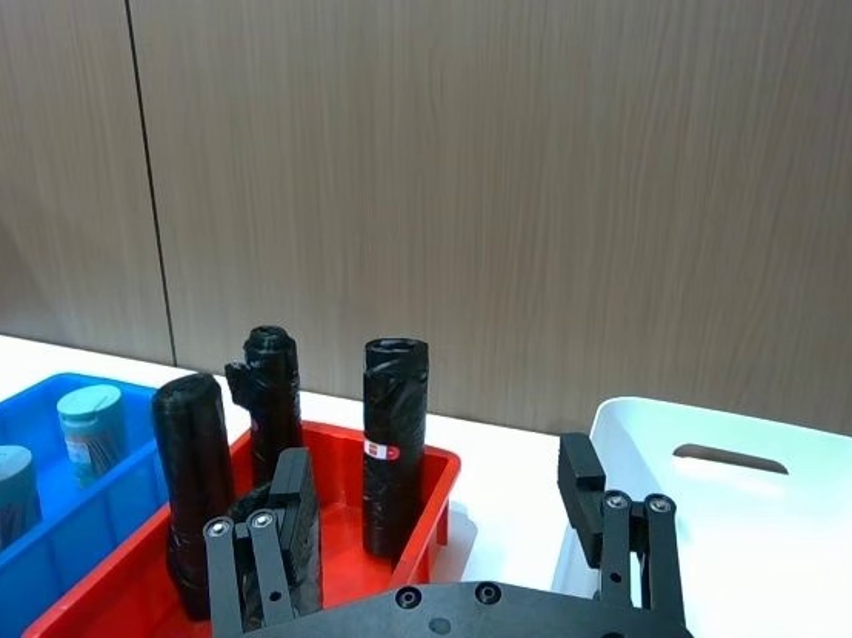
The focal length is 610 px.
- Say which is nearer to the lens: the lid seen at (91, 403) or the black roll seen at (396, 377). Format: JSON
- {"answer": "black roll"}
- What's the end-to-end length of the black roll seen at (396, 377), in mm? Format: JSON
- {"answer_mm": 164}
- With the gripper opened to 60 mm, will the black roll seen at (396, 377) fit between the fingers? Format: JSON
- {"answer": true}
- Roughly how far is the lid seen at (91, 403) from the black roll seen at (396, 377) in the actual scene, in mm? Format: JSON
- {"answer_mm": 275}
